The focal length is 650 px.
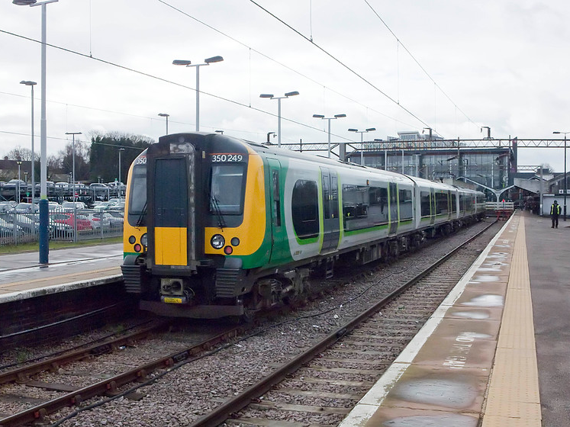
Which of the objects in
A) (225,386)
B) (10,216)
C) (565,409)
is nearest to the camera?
(565,409)

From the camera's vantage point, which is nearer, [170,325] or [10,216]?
[170,325]

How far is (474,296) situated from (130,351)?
698 centimetres

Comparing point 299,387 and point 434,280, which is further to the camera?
point 434,280

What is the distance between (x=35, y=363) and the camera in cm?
847

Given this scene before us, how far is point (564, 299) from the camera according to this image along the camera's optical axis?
1241cm

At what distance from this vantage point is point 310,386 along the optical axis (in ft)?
24.2

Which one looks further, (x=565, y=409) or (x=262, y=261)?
(x=262, y=261)

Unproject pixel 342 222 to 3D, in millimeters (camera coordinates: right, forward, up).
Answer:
(1220, 13912, -187)

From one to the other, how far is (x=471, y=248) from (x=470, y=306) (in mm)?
16507

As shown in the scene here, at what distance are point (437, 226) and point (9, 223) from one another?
1880cm

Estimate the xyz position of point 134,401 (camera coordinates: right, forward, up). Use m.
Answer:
(-1.57, 6.84, -1.96)

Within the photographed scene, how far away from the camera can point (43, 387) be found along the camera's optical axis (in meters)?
7.37

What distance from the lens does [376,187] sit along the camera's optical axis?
695 inches

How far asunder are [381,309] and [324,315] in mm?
1198

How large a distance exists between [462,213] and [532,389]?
3604 centimetres

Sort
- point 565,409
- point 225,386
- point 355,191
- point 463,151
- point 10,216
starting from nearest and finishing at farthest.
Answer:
point 565,409 < point 225,386 < point 355,191 < point 10,216 < point 463,151

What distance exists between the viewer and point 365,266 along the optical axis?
1950 cm

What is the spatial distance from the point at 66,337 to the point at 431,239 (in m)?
25.0

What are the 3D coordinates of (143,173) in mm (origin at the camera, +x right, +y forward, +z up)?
(-2235, 10364, 634)

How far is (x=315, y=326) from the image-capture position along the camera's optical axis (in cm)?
1081

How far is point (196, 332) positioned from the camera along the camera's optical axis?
10372mm

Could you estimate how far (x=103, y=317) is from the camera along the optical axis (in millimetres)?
10933
